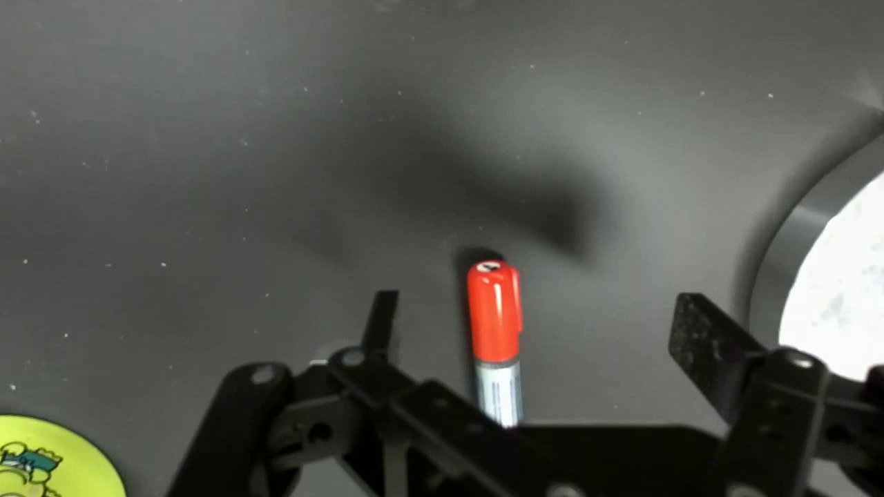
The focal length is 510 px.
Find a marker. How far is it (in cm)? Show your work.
Pixel: (492, 277)
Opposite edges: (473, 345), (518, 342)
Apparent size = √((518 − 473)² + (345 − 342)²) = 45 px
True size ≈ 1.8 cm
Distance = focal length × true size ÷ apparent size = 510 × 1.8 ÷ 45 = 20.4 cm
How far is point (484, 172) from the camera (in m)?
0.192
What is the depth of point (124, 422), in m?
0.216
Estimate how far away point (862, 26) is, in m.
0.186
